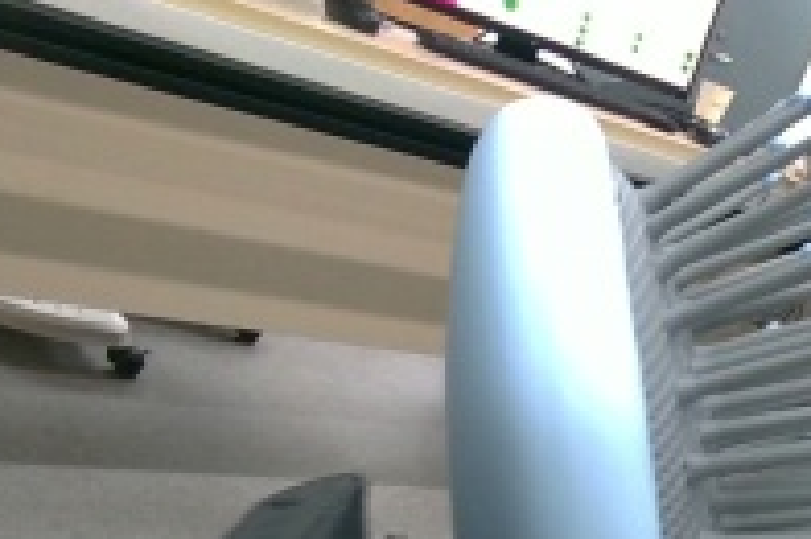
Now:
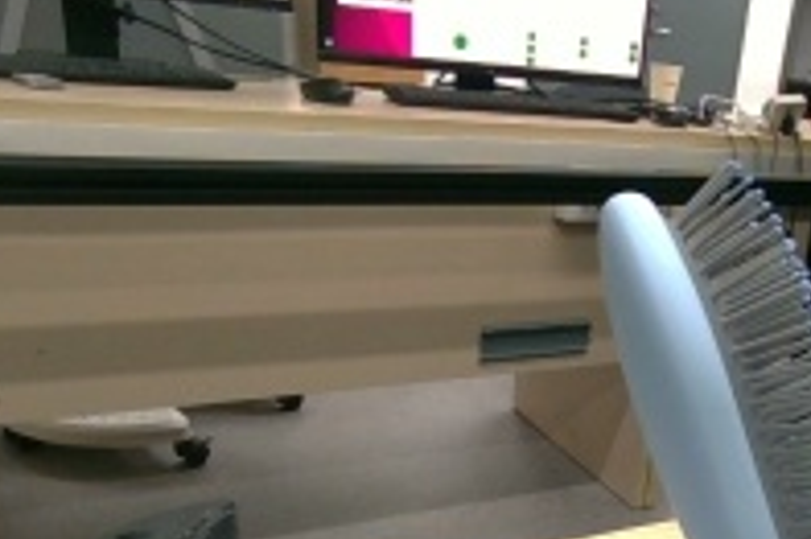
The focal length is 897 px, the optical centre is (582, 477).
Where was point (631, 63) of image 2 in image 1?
[683, 73]
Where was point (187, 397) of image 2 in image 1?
[127, 303]
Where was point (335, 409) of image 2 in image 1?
[293, 353]
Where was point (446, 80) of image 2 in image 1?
[487, 39]
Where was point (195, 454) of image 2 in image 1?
[128, 364]
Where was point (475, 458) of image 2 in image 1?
[425, 440]
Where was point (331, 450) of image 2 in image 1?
[277, 395]
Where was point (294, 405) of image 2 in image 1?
[250, 339]
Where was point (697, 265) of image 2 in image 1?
[664, 300]
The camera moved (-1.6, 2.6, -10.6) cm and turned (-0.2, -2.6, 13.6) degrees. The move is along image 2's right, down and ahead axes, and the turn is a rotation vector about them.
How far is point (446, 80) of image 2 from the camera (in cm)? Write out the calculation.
Same point in image 1: (487, 39)
Lens distortion: small
With the camera's turn undone = (487, 39) rotated by (0.2, 2.6, -13.6) degrees = (427, 68)
Shift in x = 427 − 446 = -19 px
Pixels from centre = 427 − 582 = -155 px
Depth = (focal length × move right − pixels from centre × move ahead) / shift = (897 × (-1.6) − (-155) × (-10.6)) / (-19) = (-1435.2 − 1643) / (-19) = -3078.2 / (-19) = 162.0 cm
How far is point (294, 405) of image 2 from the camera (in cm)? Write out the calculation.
Same point in image 1: (250, 339)
Lens distortion: small
With the camera's turn undone = (250, 339) rotated by (0.2, 2.6, -13.6) degrees = (272, 414)
Shift in x = 272 − 294 = -22 px
Pixels from centre = 272 − 582 = -310 px
Depth = (focal length × move right − pixels from centre × move ahead) / shift = (897 × (-1.6) − (-310) × (-10.6)) / (-22) = (-1435.2 − 3286) / (-22) = -4721.2 / (-22) = 214.6 cm
